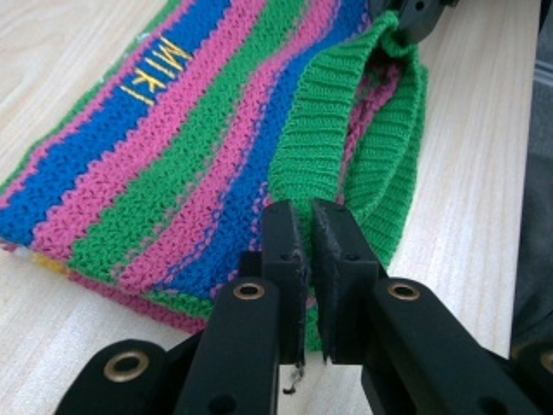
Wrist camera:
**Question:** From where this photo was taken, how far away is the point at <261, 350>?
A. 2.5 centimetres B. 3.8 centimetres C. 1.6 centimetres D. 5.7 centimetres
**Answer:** D.

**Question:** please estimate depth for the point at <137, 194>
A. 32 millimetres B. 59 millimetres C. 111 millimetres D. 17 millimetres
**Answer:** C.

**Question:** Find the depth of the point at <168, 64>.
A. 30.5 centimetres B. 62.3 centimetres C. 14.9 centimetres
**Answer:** C.

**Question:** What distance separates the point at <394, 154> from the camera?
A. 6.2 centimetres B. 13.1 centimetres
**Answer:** B.

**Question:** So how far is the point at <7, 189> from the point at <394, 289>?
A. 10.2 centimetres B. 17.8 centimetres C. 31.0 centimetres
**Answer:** A.

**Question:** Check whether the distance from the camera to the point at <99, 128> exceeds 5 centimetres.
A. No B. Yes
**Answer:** B.

